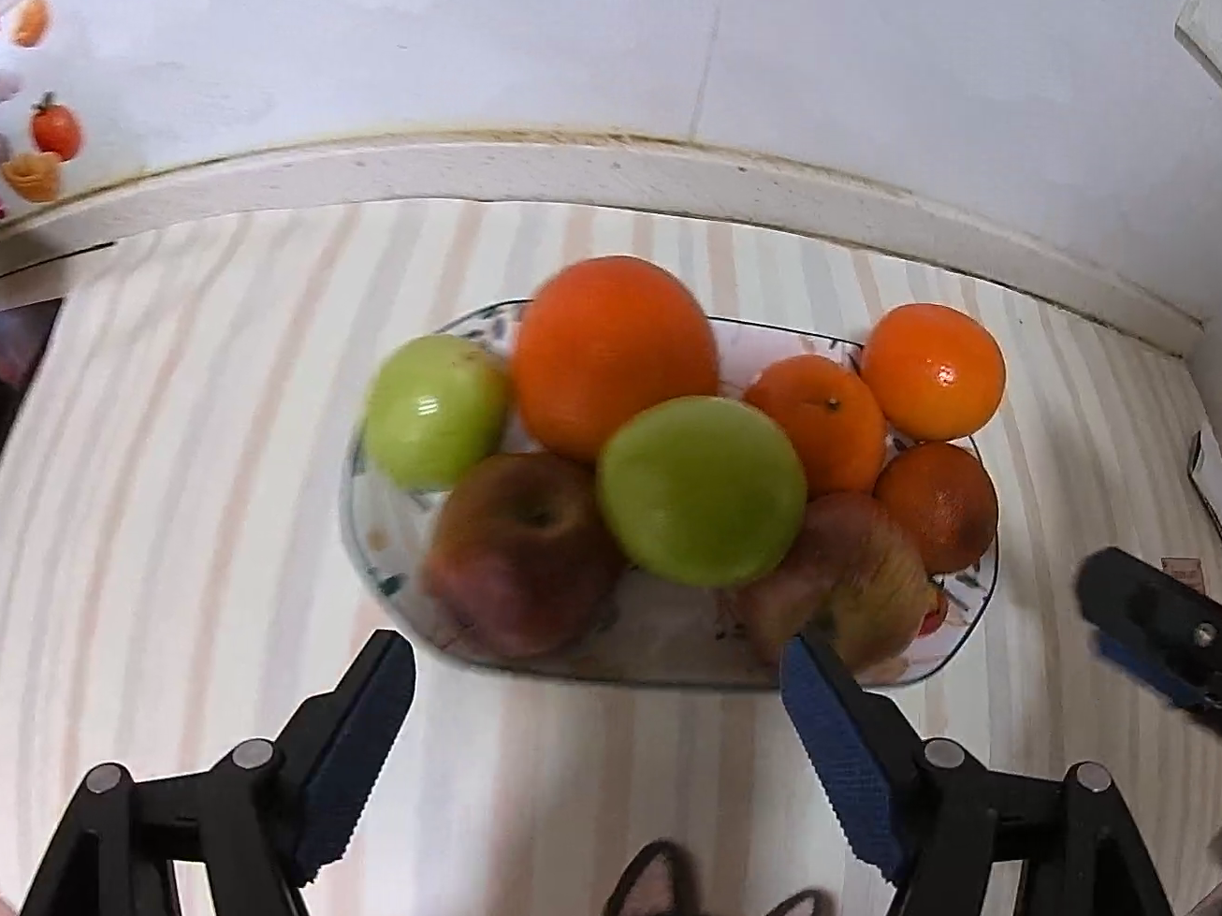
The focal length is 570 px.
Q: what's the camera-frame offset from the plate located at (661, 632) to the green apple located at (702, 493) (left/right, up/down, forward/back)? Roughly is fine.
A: 0 inches to the right; 2 inches up; 3 inches back
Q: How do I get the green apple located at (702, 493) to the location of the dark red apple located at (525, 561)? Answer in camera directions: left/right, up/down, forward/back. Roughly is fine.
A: 2 inches to the left; 1 inch down; 1 inch forward
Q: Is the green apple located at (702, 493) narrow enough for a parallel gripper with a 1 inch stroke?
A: no
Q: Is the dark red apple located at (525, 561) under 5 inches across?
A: yes
